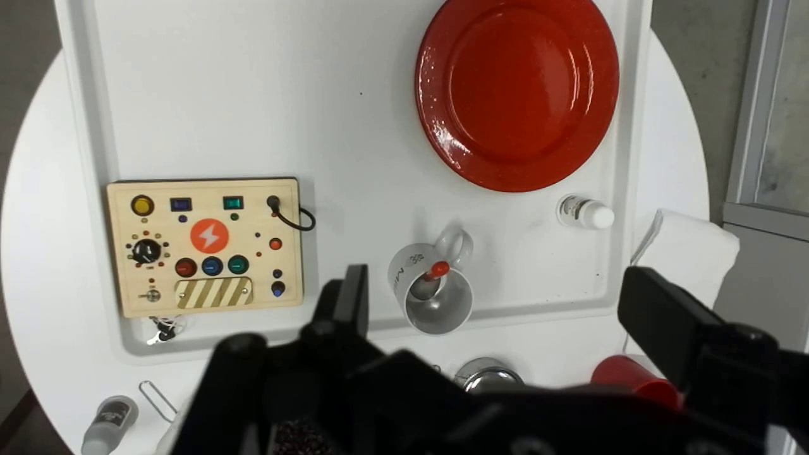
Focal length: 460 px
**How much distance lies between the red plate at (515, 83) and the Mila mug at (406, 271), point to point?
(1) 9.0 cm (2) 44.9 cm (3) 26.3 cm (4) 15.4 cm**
(3) 26.3 cm

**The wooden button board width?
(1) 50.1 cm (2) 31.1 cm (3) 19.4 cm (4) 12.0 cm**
(3) 19.4 cm

